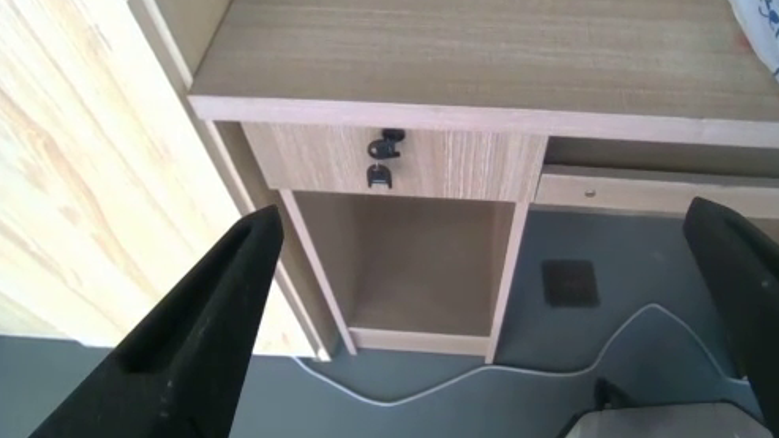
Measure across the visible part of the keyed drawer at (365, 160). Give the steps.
Actual size ~ 28.0 cm
Endpoints: (255, 156), (539, 168)
Size in the image = sqrt((539 - 255)**2 + (168 - 156)**2) = 284 px
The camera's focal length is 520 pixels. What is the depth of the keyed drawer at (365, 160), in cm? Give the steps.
Distance = focal length * actual size / size in the image = 520 * 28.0 / 284 = 51.3 cm
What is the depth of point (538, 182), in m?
0.53
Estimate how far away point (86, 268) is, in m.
0.69
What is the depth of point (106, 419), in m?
0.07
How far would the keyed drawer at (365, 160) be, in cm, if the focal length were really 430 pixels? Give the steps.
Distance = focal length * actual size / size in the image = 430 * 28.0 / 284 = 42.4 cm
